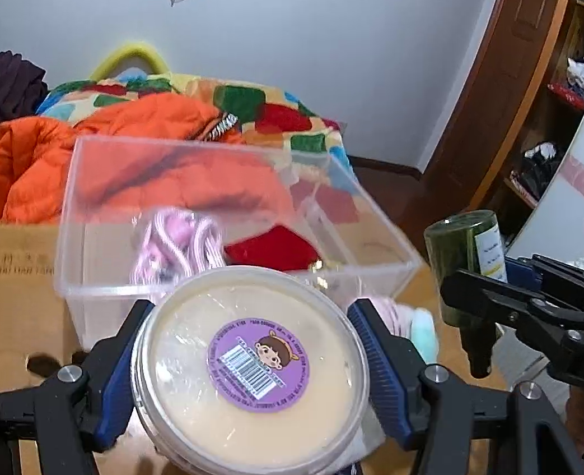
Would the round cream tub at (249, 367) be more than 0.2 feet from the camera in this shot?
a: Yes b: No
a: Yes
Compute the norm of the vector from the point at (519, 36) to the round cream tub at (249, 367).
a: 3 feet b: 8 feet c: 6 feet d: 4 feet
b: 8 feet
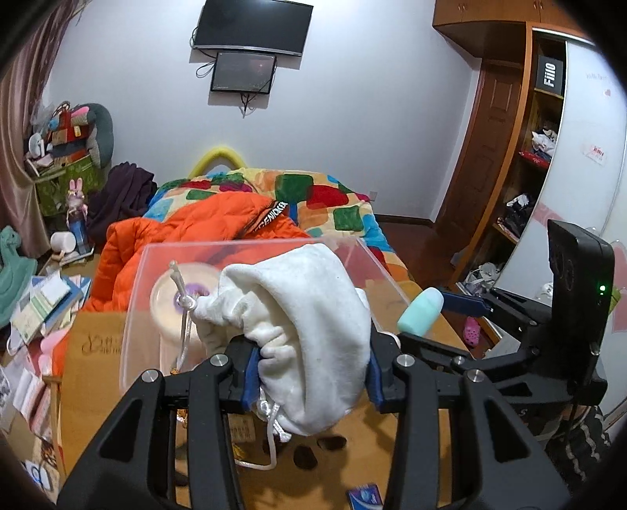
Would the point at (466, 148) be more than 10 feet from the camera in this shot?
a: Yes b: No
b: No
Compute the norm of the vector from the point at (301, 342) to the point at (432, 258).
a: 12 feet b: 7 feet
b: 7 feet
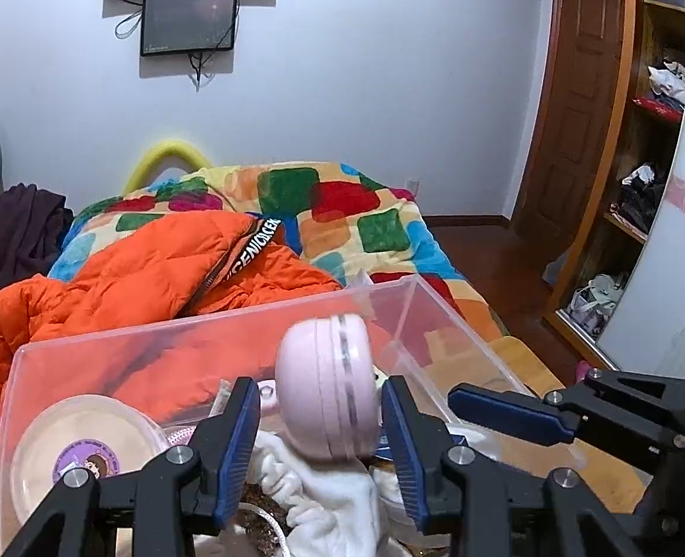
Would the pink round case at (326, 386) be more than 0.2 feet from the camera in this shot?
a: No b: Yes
b: Yes
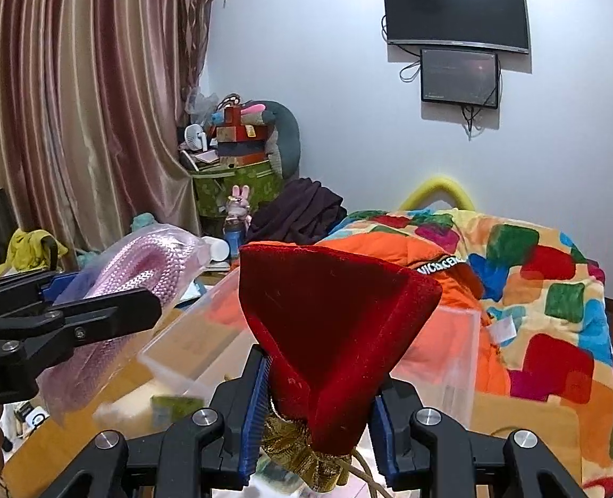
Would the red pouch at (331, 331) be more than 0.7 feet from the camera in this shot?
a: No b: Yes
a: No
